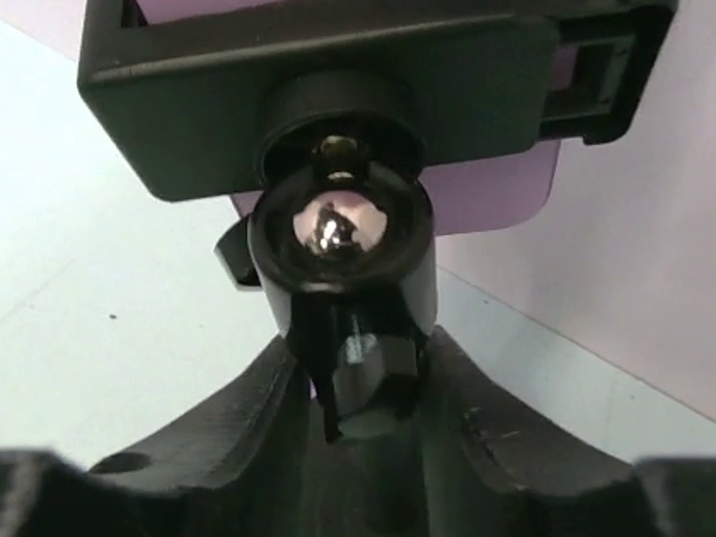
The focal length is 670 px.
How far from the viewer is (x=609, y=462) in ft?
0.24

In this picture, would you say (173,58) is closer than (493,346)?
Yes

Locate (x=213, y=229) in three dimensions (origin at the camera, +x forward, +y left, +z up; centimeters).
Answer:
(32.1, 6.9, 1.9)

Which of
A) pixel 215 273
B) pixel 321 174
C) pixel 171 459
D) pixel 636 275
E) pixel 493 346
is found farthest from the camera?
pixel 215 273

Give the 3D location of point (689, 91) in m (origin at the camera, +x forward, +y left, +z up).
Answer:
(0.158, -0.080, 0.043)

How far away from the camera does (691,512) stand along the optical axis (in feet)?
0.10

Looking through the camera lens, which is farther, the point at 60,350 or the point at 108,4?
the point at 60,350

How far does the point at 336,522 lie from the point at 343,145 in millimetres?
172

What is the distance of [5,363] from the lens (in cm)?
29.2

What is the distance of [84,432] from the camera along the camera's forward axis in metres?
0.27

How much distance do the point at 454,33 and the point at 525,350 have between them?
200 mm

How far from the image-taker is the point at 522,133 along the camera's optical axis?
0.354 feet

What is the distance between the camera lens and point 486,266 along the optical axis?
270 millimetres

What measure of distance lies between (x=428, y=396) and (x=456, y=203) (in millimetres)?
48

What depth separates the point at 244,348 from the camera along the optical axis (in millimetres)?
285

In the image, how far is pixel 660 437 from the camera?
247mm

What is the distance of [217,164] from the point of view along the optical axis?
0.360 feet

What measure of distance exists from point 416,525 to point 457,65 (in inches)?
6.93

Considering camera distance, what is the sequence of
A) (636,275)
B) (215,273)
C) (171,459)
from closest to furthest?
(171,459) → (636,275) → (215,273)

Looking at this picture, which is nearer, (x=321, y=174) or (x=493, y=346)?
(x=321, y=174)

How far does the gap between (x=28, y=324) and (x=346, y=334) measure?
24.9cm

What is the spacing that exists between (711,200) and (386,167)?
0.387 feet

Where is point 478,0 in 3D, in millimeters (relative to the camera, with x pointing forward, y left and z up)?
(91, -17, 37)
